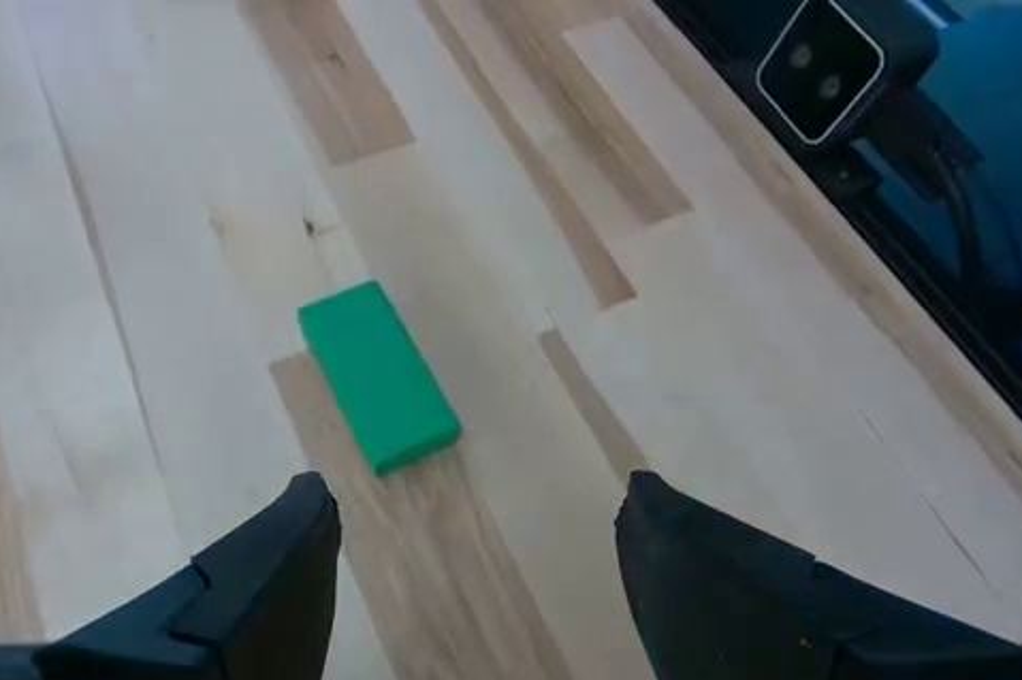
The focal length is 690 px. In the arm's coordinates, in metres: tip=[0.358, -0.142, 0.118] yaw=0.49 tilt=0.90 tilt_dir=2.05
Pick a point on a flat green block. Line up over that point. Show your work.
Flat green block: at (378, 378)
Spot straight below the gripper: (447, 645)
Error right in the image ≈ -0.020 m
Error up in the image ≈ 0.077 m
Image right, in the arm's axes = (cos(yaw), sin(yaw)) = (cos(0.49), sin(0.49)) = (0.882, 0.471)
Image up, in the arm's axes = (-sin(yaw), cos(yaw)) = (-0.471, 0.882)
Move = error right × image right + error up × image up = -0.020 × (0.882, 0.471) + 0.077 × (-0.471, 0.882) = (-0.054, 0.058) m
Goal = tip + move = (0.358, -0.142) + (-0.054, 0.058) = (0.304, -0.084) m
Length of the move = √((-0.054)² + 0.058²) = 0.079 m
Lined up before moving (within 0.02 m)? 0.079 ≥ 0.02, so no
